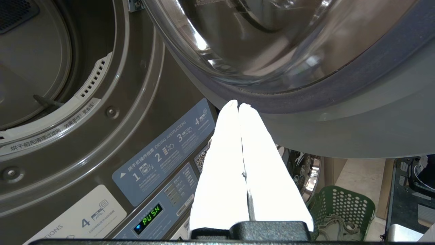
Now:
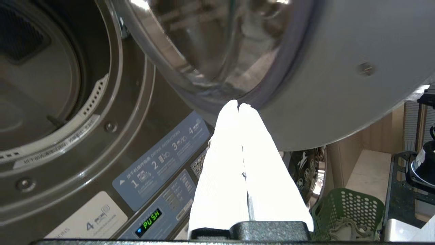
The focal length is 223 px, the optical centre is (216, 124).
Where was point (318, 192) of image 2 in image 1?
[311, 189]
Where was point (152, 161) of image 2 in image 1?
[155, 153]
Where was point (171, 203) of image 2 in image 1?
[172, 199]
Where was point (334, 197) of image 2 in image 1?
[326, 194]
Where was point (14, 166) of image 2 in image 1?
[0, 152]
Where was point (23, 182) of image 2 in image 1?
[10, 172]
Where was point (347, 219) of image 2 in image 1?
[336, 216]
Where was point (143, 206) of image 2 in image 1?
[143, 201]
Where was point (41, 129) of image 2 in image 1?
[26, 109]
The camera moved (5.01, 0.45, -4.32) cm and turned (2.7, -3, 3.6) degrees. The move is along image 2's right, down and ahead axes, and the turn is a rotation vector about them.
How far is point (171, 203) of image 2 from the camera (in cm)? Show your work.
Same point in image 1: (172, 199)
Lens distortion: small
With the camera's turn undone = (172, 199) rotated by (-2.7, 3, -3.6) degrees = (189, 212)
Shift in x = 189 − 171 = 18 px
Pixels from centre = 189 − 216 = -27 px
Depth = (focal length × move right − pixels from centre × move ahead) ÷ shift = (223 × 5.01 − (-27) × (-4.32)) ÷ 18 = (1117.23 − 116.64) ÷ 18 = 1000.59 ÷ 18 = 55.6 cm
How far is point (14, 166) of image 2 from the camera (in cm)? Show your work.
Same point in image 1: (0, 152)
Lens distortion: small
With the camera's turn undone = (0, 152) rotated by (-2.7, 3, -3.6) degrees = (22, 174)
Shift in x = 22 − 14 = 8 px, too small to triangulate
Estimated depth ≈ 37.3 cm
